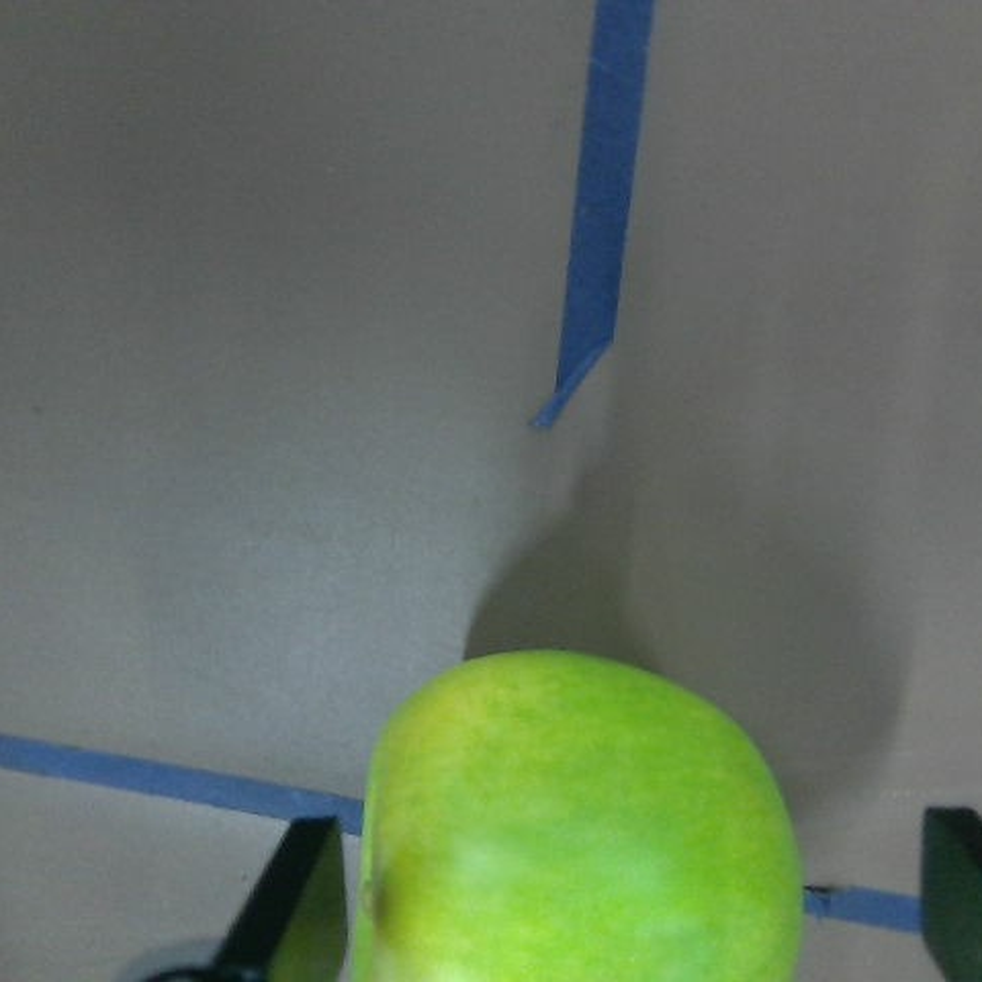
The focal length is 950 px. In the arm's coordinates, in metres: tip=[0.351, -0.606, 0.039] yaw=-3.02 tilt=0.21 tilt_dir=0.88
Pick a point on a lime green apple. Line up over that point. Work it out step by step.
Lime green apple: pixel (577, 823)
Going straight down, the gripper lands at: (626, 833)
Gap right in the image ~ -0.008 m
Gap up in the image ~ 0.001 m
Image right, in the arm's axes = (cos(yaw), sin(yaw)) = (cos(-3.02), sin(-3.02)) = (-0.993, -0.121)
Image up, in the arm's axes = (-sin(yaw), cos(yaw)) = (0.121, -0.993)
Move = gap right * image right + gap up * image up = -0.008 * (-0.993, -0.121) + 0.001 * (0.121, -0.993) = (0.008, 0.000) m
Target = tip + move = (0.351, -0.606) + (0.008, 0.000) = (0.359, -0.606) m
Distance to move = sqrt(0.008**2 + 0.000**2) = 0.008 m
Already lined up (within 0.02 m)? 0.008 < 0.02, so yes
